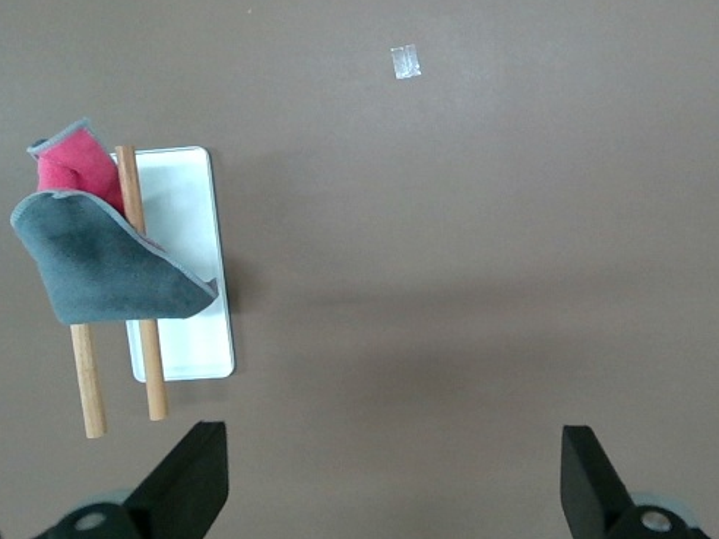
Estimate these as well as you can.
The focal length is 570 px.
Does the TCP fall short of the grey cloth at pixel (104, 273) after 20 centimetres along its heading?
Yes
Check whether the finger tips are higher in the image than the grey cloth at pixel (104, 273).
No.
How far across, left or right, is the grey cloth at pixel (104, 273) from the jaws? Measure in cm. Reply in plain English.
Should be 25.1 centimetres left.
